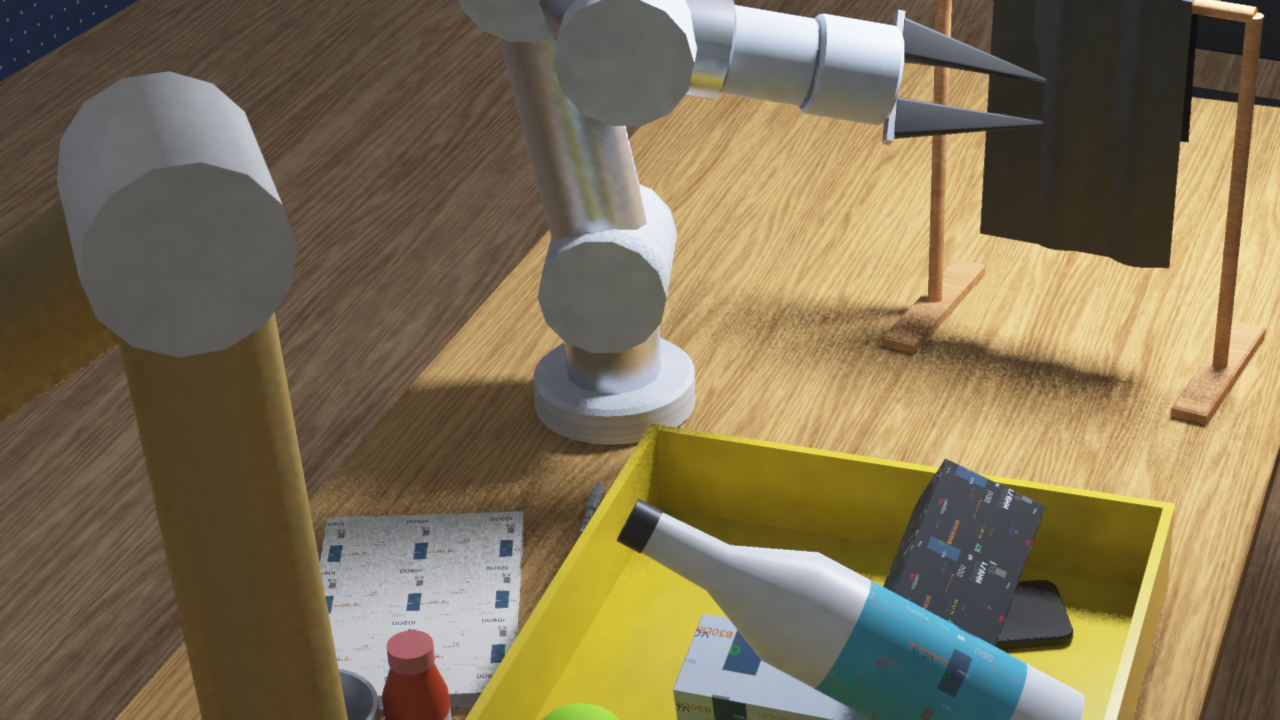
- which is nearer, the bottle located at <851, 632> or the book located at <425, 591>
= bottle
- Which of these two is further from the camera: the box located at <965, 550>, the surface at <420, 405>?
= surface at <420, 405>
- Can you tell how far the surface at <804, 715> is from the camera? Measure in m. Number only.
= 1.57
